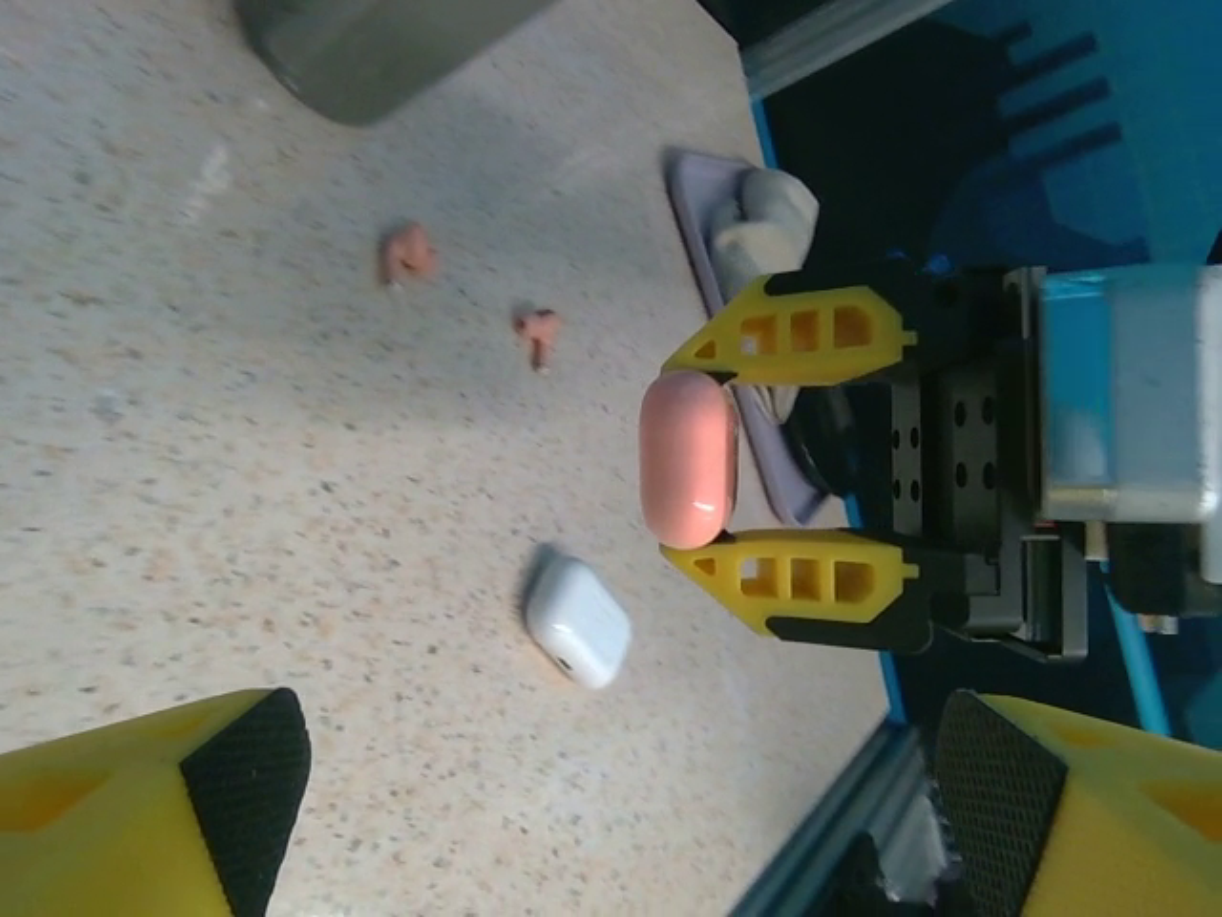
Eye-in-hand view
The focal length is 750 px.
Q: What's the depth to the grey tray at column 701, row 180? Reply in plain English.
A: Measured from the camera, the grey tray at column 701, row 180 is 59.6cm away.
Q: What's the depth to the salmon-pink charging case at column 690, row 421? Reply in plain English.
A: Measured from the camera, the salmon-pink charging case at column 690, row 421 is 17.4cm away.
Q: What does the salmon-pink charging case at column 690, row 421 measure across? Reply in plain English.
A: The width of the salmon-pink charging case at column 690, row 421 is 2.4cm.
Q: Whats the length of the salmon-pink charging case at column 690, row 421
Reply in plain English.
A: Judging from the image, the salmon-pink charging case at column 690, row 421 is about 4.3cm long.
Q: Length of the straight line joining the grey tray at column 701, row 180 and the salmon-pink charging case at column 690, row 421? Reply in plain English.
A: distance from the grey tray at column 701, row 180 to the salmon-pink charging case at column 690, row 421 is roughly 47.6cm
